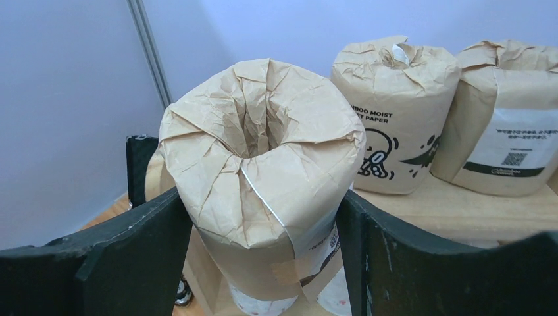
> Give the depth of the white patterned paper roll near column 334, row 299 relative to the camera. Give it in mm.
367 millimetres.
